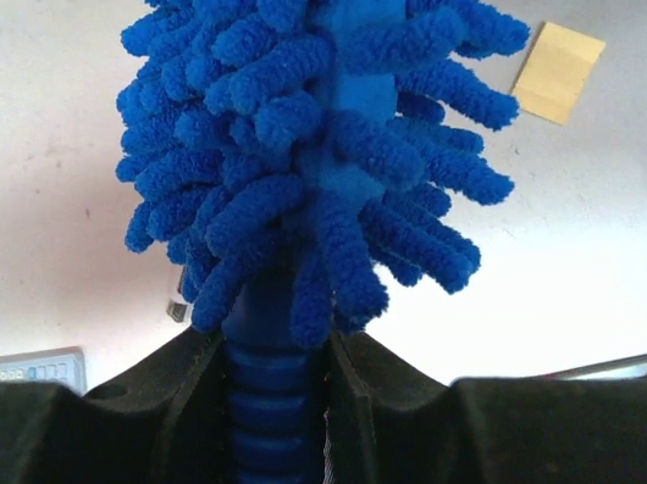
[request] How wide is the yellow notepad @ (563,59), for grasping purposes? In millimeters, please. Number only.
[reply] 51
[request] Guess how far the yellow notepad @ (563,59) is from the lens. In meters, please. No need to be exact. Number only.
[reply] 0.41
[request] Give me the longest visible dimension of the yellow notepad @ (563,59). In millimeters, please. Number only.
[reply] 76
